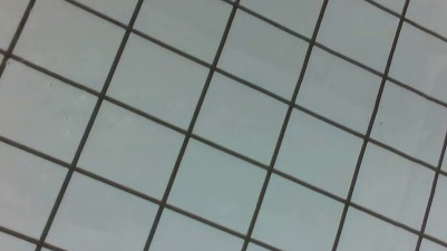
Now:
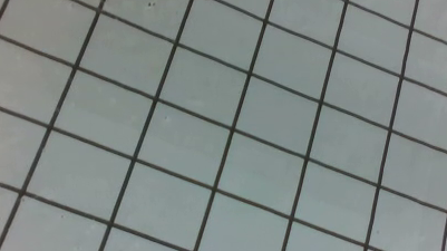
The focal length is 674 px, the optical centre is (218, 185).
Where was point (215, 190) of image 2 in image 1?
[214, 69]
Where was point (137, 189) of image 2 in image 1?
[131, 61]
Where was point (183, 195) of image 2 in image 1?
[179, 72]
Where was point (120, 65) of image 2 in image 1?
out of view
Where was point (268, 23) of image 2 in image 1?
out of view
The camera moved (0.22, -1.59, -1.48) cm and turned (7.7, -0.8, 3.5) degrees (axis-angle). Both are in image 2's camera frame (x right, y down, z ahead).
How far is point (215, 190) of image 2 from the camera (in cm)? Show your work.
Same point in image 1: (214, 69)
Lens distortion: small
Without the rotation = (214, 69) rotated by (-7.7, 0.8, -3.5) degrees = (219, 161)
Disparity in y = 161 - 190 = -29 px
Pixels from centre = 161 - 185 = -24 px
Depth = (focal length * move down - pixels from centre * move ahead) / disparity = (674 * (-1.59) - (-24) * (-1.48)) / (-29) = (-1071.66 - 35.52) / (-29) = -1107.18 / (-29) = 38.2 cm
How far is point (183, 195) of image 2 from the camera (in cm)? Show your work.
Same point in image 1: (179, 72)
Lens distortion: small
Without the rotation = (179, 72) rotated by (-7.7, 0.8, -3.5) degrees = (185, 166)
Disparity in y = 166 - 195 = -29 px
Pixels from centre = 166 - 185 = -19 px
Depth = (focal length * move down - pixels from centre * move ahead) / disparity = (674 * (-1.59) - (-19) * (-1.48)) / (-29) = (-1071.66 - 28.12) / (-29) = -1099.78 / (-29) = 37.9 cm
